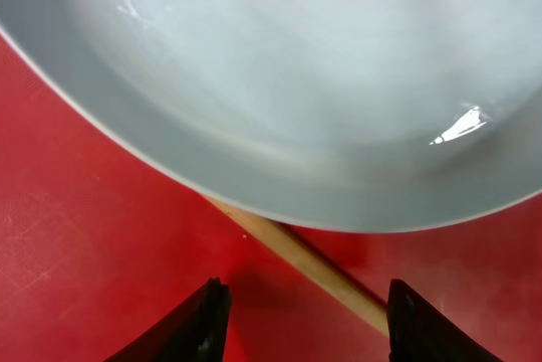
How far sideways must you move the gripper to be aligned with the plate at (318, 101)? 0.4 centimetres to the right
What forward distance along the gripper's axis separates the fingertips from the thin wooden chopstick at (307, 263)? 1.2 centimetres
What's the forward offset of the plate at (318, 101) from the fingertips along the tool axis? 2.0 centimetres
In its own camera frame, must the tool tip rise or drop to point straight at the plate at (318, 101)? up
